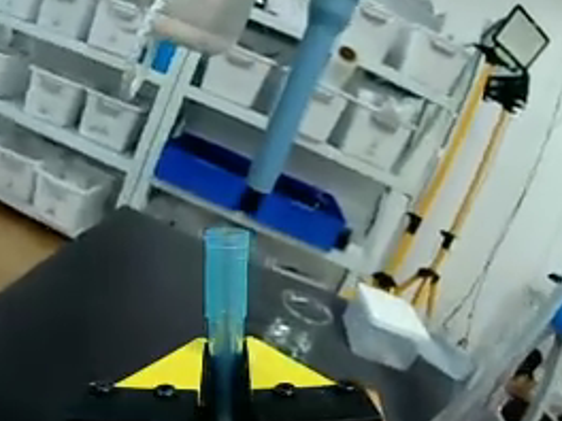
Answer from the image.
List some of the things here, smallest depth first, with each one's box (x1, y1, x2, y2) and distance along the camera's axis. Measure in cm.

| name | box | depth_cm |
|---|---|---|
| white storage bin | [390, 26, 468, 94] | 176.6 |
| white storage bin | [300, 85, 349, 142] | 177.3 |
| white storage bin | [338, 2, 400, 64] | 180.7 |
| white storage bin | [338, 91, 411, 170] | 183.5 |
| white storage bin | [87, 0, 140, 60] | 184.7 |
| white storage bin | [200, 47, 272, 106] | 189.0 |
| white storage bin | [26, 66, 85, 128] | 199.4 |
| white storage bin | [32, 162, 111, 234] | 199.8 |
| white storage bin | [79, 91, 147, 151] | 201.9 |

